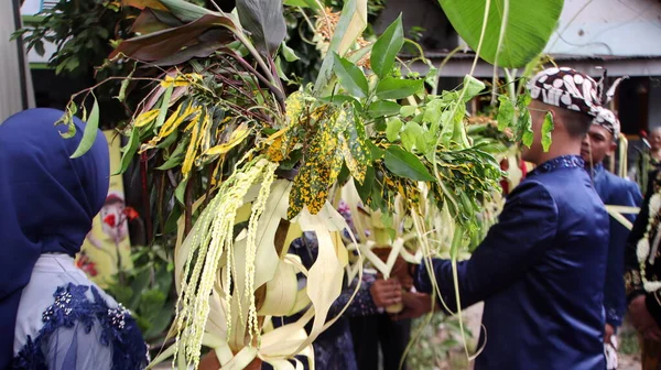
What's the minimum gripper opening that fits around the green leaf at (355, 145)? approx. 0.05m
Let's figure out how wide the suit sleeve at (499, 249) is. approx. 0.16m
Out of the green leaf at (355, 145) and the suit sleeve at (499, 249), which is closer in? the green leaf
